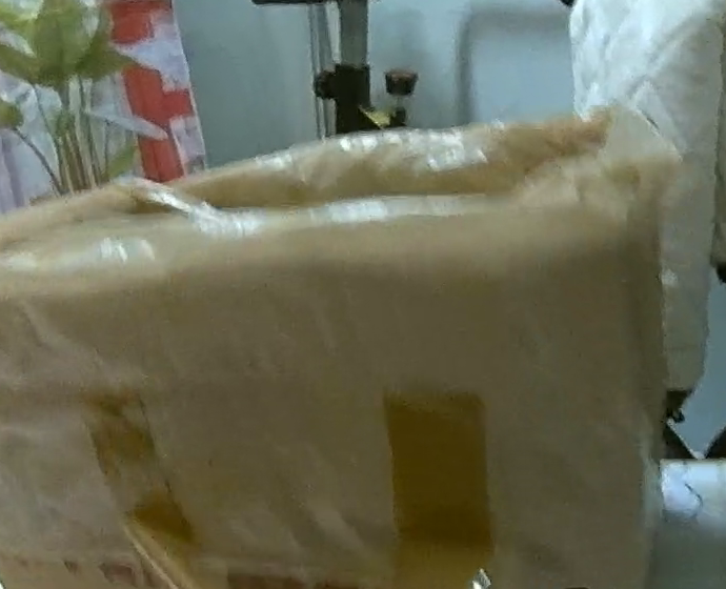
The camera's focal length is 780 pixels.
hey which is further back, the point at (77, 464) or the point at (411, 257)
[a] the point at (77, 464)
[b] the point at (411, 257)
a
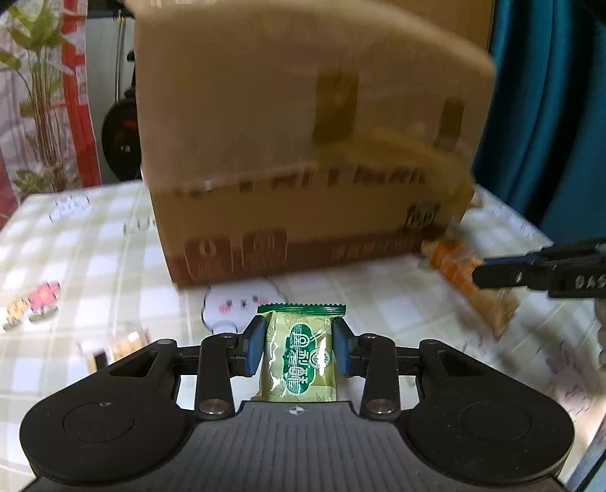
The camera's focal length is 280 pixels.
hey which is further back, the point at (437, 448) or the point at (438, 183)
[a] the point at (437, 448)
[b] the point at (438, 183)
b
